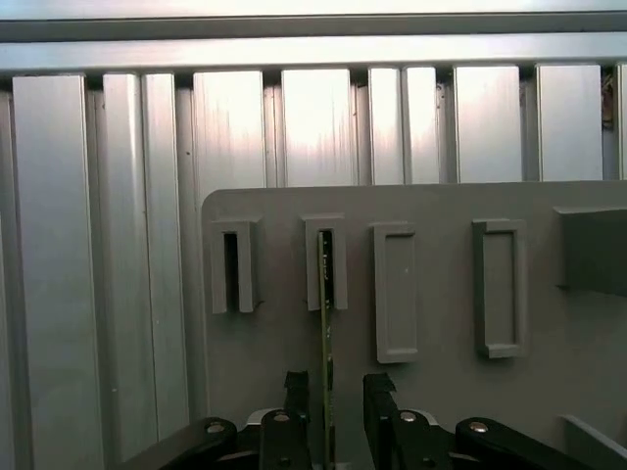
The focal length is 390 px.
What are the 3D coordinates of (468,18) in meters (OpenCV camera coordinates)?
(0.073, -0.103, 0.178)

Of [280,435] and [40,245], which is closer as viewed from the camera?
[280,435]

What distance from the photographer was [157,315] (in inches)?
6.93

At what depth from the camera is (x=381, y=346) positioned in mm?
161

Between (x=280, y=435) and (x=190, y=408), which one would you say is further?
(x=190, y=408)

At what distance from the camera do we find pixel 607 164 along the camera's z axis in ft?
0.607

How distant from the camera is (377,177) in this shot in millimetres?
178

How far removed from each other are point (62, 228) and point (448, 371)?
18.5 cm

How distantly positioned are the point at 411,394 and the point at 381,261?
63 millimetres

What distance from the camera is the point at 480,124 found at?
0.588ft

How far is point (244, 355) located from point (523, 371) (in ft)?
0.414

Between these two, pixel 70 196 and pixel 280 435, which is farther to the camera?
pixel 70 196

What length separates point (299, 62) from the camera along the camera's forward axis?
0.577 ft

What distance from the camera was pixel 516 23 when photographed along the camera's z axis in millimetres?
180

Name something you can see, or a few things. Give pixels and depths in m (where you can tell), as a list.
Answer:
- grey fixture plate (440,411)
- grey slot block (340,266): 0.149 m

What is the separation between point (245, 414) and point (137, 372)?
53 millimetres

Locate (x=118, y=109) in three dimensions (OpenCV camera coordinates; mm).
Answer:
(-88, -60, 174)

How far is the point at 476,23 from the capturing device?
179mm
